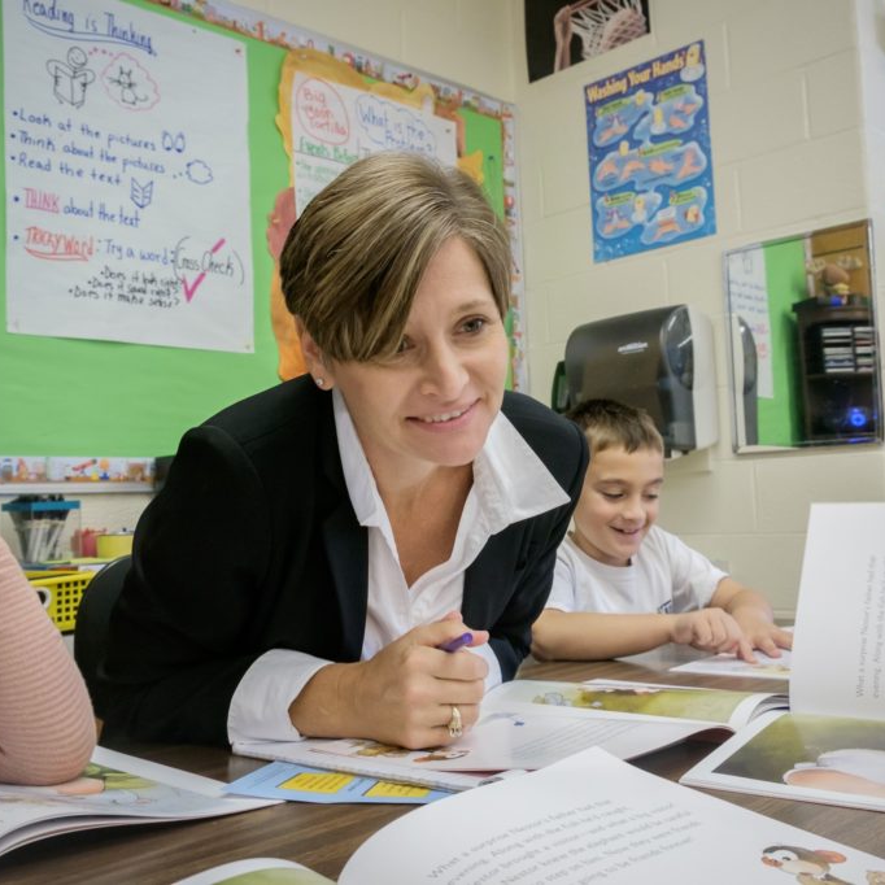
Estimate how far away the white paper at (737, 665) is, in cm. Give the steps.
Endpoints: (669, 668), (791, 668)
True size ≈ 14.4 cm
Apparent size = 791 - 669 = 122 px
Focal length ≈ 950 px
Depth = focal length * true size / apparent size = 950 * 14.4 / 122 = 112.1 cm
